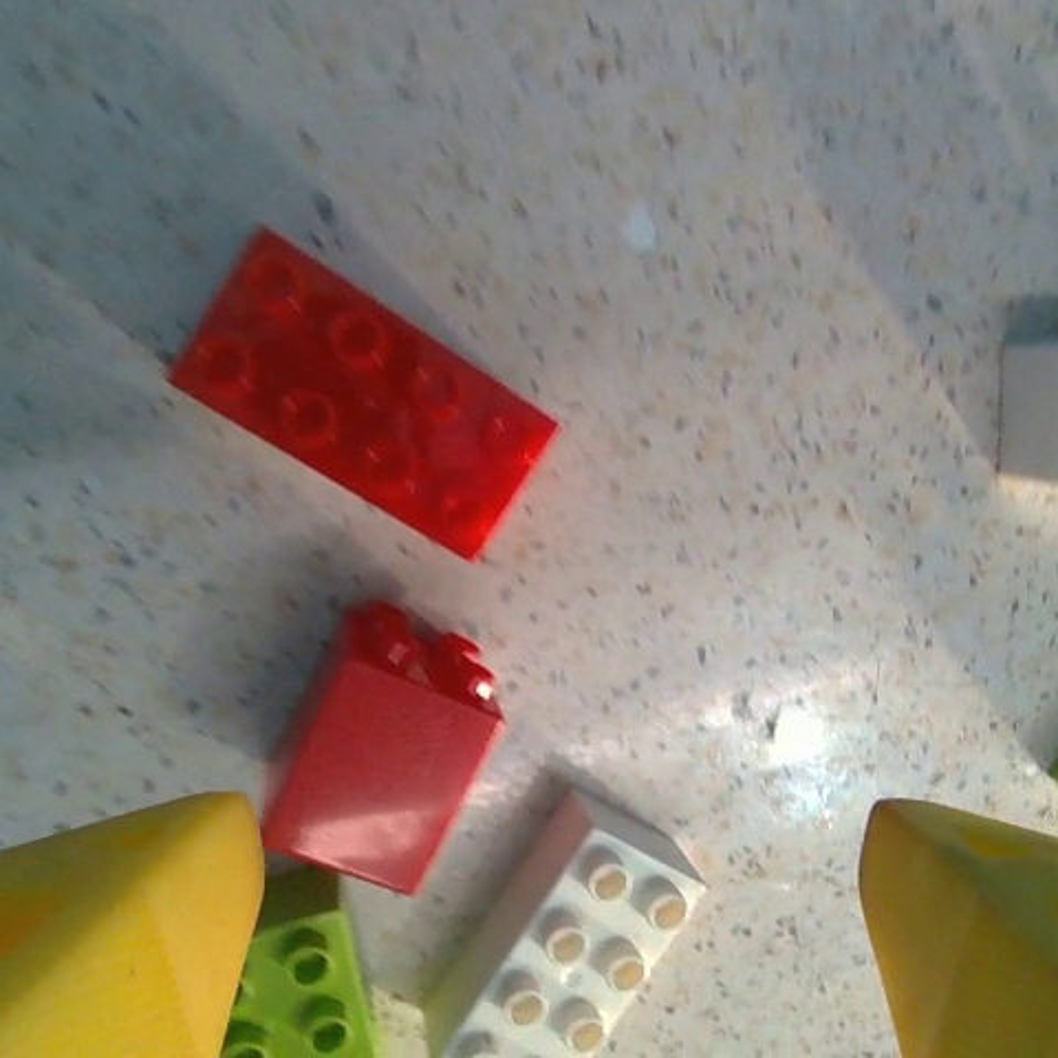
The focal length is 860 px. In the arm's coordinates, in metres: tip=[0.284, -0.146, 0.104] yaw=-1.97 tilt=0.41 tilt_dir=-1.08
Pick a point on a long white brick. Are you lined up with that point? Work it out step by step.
Long white brick: at (565, 931)
Spot straight below the gripper: (458, 653)
Gap right in the picture: about 0.020 m
Gap up in the picture: about -0.061 m
Picture right, in the arm's axes = (cos(yaw), sin(yaw)) = (cos(-1.97), sin(-1.97)) = (-0.389, -0.921)
Picture up, in the arm's axes = (-sin(yaw), cos(yaw)) = (0.921, -0.389)
Move = gap right * picture right + gap up * picture up = 0.020 * (-0.389, -0.921) + (-0.061) * (0.921, -0.389) = (-0.064, 0.005) m
Target = tip + move = (0.284, -0.146) + (-0.064, 0.005) = (0.220, -0.141) m
Length of the move = sqrt((-0.064)^2 + 0.005^2) = 0.064 m
Lined up (within 0.02 m)? 0.064 >= 0.02, so no
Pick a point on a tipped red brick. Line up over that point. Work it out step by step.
Tipped red brick: at (386, 746)
Spot straight below the gripper: (458, 653)
Gap right in the picture: about -0.015 m
Gap up in the picture: about -0.014 m
Picture right, in the arm's axes = (cos(yaw), sin(yaw)) = (cos(-1.97), sin(-1.97)) = (-0.389, -0.921)
Picture up, in the arm's axes = (-sin(yaw), cos(yaw)) = (0.921, -0.389)
Move = gap right * picture right + gap up * picture up = -0.015 * (-0.389, -0.921) + (-0.014) * (0.921, -0.389) = (-0.007, 0.019) m
Target = tip + move = (0.284, -0.146) + (-0.007, 0.019) = (0.277, -0.127) m
Length of the move = sqrt((-0.007)^2 + 0.019^2) = 0.02025 m
Lined up before moving (within 0.02 m)? 0.02025 >= 0.02, so no
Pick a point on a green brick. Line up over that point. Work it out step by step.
Green brick: at (305, 992)
Spot straight below the gripper: (458, 653)
Gap right in the picture: about -0.031 m
Gap up in the picture: about -0.070 m
Picture right, in the arm's axes = (cos(yaw), sin(yaw)) = (cos(-1.97), sin(-1.97)) = (-0.389, -0.921)
Picture up, in the arm's axes = (-sin(yaw), cos(yaw)) = (0.921, -0.389)
Move = gap right * picture right + gap up * picture up = -0.031 * (-0.389, -0.921) + (-0.070) * (0.921, -0.389) = (-0.052, 0.056) m
Target = tip + move = (0.284, -0.146) + (-0.052, 0.056) = (0.232, -0.090) m
Length of the move = sqrt((-0.052)^2 + 0.056^2) = 0.076 m
Lined up before moving (within 0.02 m)? 0.076 >= 0.02, so no
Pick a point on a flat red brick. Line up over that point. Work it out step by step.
Flat red brick: at (364, 419)
Spot straight below the gripper: (458, 653)
Gap right in the picture: about -0.016 m
Gap up in the picture: about 0.043 m
Picture right, in the arm's axes = (cos(yaw), sin(yaw)) = (cos(-1.97), sin(-1.97)) = (-0.389, -0.921)
Picture up, in the arm's axes = (-sin(yaw), cos(yaw)) = (0.921, -0.389)
Move = gap right * picture right + gap up * picture up = -0.016 * (-0.389, -0.921) + 0.043 * (0.921, -0.389) = (0.046, -0.002) m
Target = tip + move = (0.284, -0.146) + (0.046, -0.002) = (0.330, -0.148) m
Length of the move = sqrt(0.046^2 + (-0.002)^2) = 0.046 m
Lined up before moving (within 0.02 m)? 0.046 >= 0.02, so no
